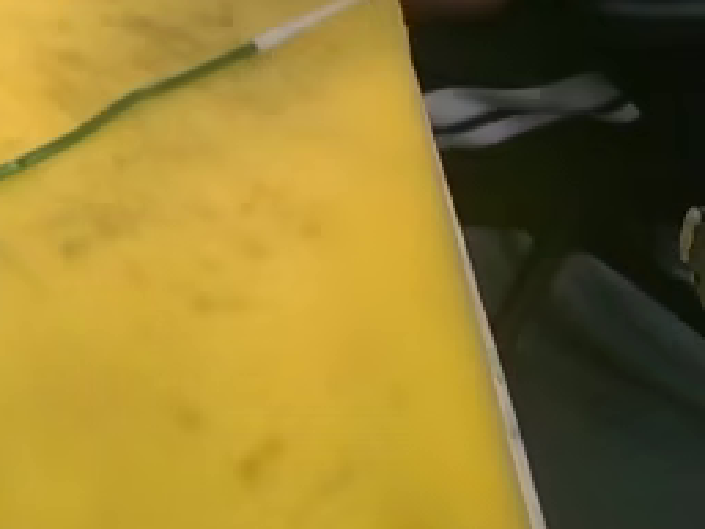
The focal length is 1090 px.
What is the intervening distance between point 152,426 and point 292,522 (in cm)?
3.5

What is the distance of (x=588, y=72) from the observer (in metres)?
0.88

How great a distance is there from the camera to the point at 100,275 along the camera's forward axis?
0.824 feet

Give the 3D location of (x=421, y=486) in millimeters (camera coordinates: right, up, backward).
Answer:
(13, -41, -213)

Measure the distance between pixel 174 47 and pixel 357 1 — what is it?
0.07 meters

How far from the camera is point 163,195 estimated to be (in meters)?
0.28

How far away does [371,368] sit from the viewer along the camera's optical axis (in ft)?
0.77

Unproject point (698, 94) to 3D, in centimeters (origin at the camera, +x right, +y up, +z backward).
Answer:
(26.9, 13.5, -87.4)

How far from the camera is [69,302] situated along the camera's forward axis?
0.24m

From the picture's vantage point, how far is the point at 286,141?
0.29m

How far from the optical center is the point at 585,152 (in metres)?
0.91

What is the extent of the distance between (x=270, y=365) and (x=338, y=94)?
107 mm

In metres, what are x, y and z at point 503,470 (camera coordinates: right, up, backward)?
(0.029, -0.039, -0.218)

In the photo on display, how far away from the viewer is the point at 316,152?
292 millimetres

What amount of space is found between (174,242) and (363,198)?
5.0cm

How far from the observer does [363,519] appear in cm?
20.7

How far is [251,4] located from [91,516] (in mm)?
198
